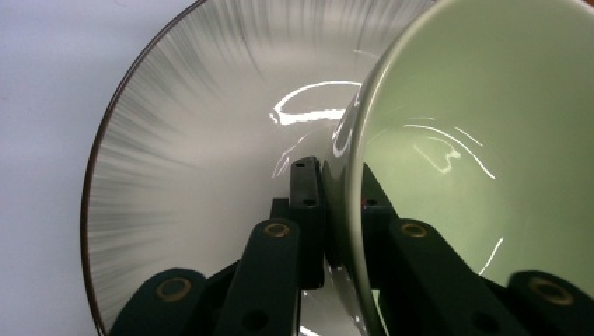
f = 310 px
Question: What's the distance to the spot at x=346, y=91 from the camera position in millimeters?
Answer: 137 millimetres

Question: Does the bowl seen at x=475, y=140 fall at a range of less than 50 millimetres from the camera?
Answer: No

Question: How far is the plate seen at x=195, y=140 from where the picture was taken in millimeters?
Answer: 112 millimetres

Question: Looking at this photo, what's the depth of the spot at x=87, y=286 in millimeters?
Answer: 85 millimetres

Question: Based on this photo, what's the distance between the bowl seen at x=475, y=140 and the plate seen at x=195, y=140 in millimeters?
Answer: 115 millimetres

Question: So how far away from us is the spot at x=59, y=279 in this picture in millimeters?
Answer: 100 millimetres

